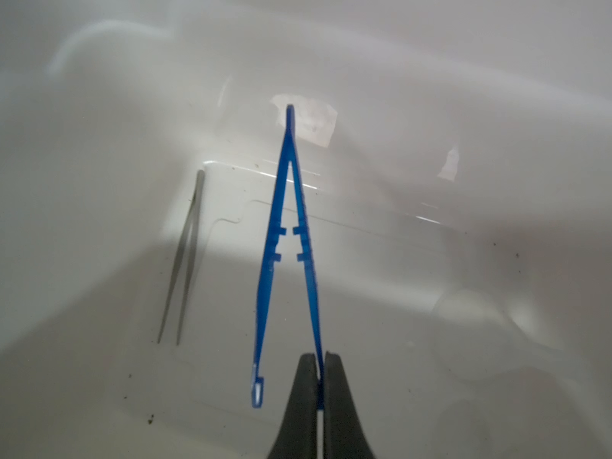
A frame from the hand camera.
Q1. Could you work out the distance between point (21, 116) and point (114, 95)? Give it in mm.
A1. 39

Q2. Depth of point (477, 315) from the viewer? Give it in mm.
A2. 185

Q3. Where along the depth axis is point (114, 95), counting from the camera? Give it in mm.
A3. 133

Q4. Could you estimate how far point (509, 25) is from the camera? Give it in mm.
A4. 72

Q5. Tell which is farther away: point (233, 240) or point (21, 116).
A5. point (233, 240)

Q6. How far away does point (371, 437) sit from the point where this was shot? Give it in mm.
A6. 177

